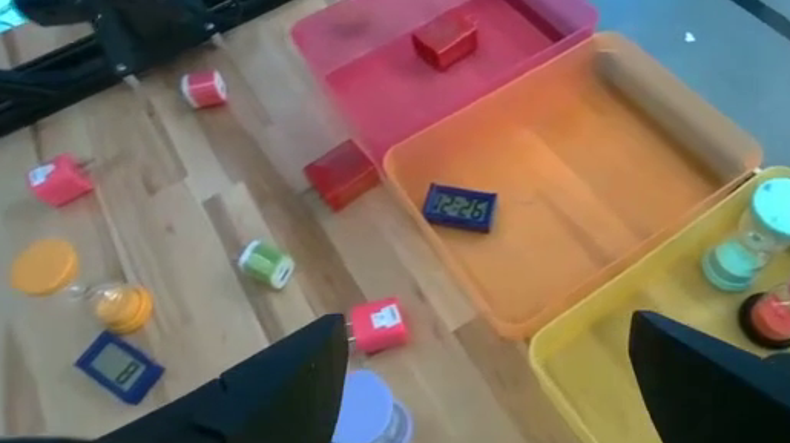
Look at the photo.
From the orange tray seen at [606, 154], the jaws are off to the left as seen in the photo.
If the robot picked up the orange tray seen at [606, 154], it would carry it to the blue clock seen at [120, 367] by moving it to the left in the frame.
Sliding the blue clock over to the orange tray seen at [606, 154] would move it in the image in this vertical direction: up.
